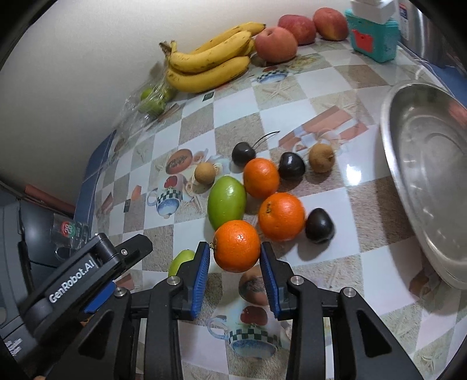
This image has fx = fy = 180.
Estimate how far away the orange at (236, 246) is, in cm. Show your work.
True size ≈ 3.6 cm
Opposite edges: (236, 219), (236, 272)
Apparent size = 272 - 219 = 53 px
Depth = focal length * true size / apparent size = 180 * 3.6 / 53 = 12.2 cm
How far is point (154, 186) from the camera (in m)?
0.264
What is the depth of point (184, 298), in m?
0.067
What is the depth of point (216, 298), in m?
0.165
